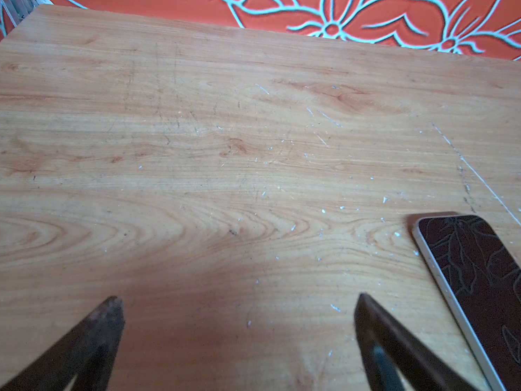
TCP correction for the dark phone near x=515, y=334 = 188 mm right / 73 mm down.
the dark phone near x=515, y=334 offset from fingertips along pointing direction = 31 mm.
